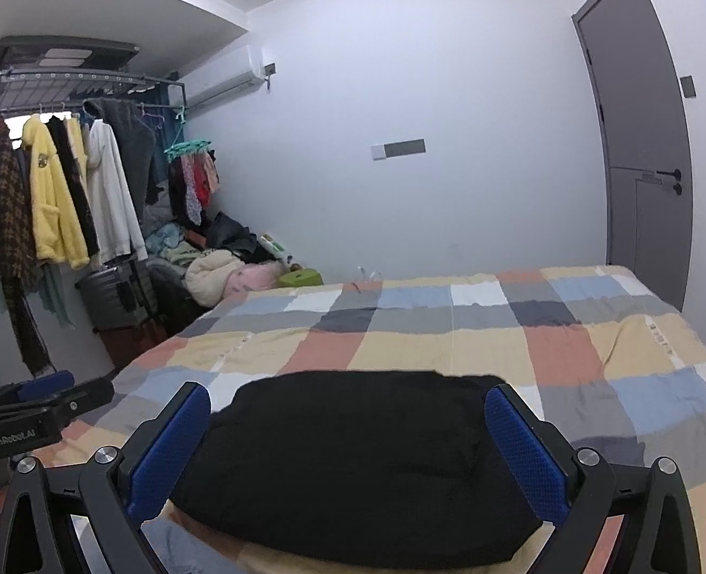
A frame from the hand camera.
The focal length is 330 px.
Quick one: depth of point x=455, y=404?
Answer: About 0.412 meters.
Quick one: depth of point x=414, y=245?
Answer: About 2.082 meters.
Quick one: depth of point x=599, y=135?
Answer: About 1.475 meters.
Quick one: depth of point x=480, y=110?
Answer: About 1.672 meters.
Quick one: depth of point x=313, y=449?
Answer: About 0.356 meters.
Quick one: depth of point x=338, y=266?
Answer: About 2.268 meters.
